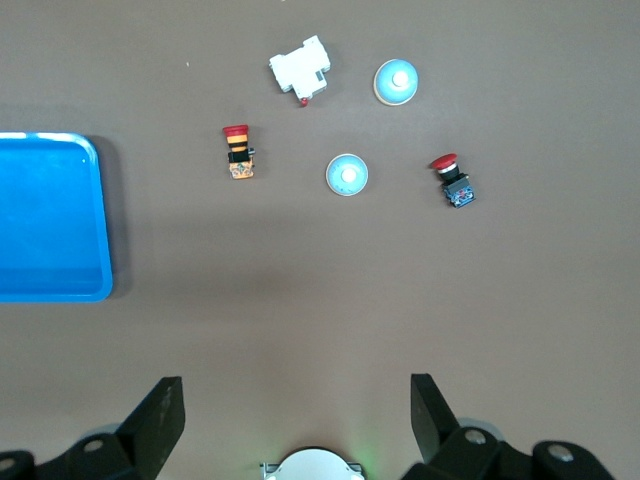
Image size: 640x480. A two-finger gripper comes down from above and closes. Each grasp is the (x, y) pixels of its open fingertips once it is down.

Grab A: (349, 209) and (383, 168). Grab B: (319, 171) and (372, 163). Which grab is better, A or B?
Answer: B

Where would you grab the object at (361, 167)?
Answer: [[330, 196], [362, 152]]

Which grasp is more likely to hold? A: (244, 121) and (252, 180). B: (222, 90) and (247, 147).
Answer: A

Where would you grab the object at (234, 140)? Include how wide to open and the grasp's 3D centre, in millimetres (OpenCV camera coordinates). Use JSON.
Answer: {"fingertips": [[224, 155], [261, 149]], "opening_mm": 58, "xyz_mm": [-122, -136, 590]}

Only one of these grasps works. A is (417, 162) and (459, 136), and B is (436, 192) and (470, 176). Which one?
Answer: B

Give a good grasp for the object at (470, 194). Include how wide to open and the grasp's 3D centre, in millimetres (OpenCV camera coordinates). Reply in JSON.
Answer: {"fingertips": [[434, 188], [468, 171]], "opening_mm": 58, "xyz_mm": [201, -95, 602]}

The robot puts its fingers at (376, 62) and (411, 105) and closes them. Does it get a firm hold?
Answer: Yes

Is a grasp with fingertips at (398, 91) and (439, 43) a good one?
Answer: No

